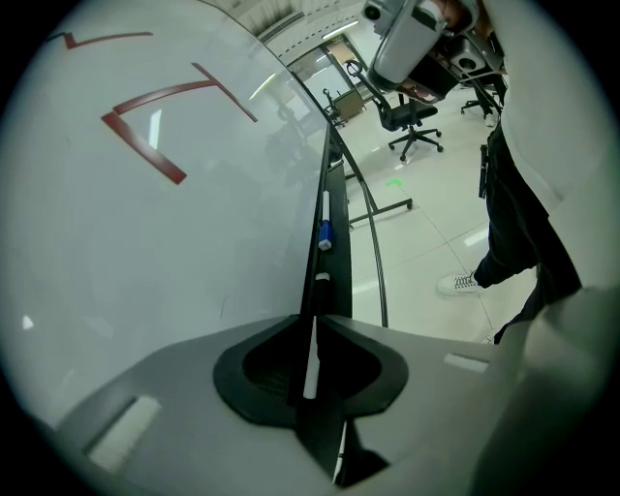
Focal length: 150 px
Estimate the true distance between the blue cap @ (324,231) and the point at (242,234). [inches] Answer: I get 4.0 inches.
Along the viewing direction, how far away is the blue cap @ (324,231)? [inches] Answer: Close to 7.0 inches.
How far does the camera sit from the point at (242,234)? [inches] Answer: Around 4.1 inches.
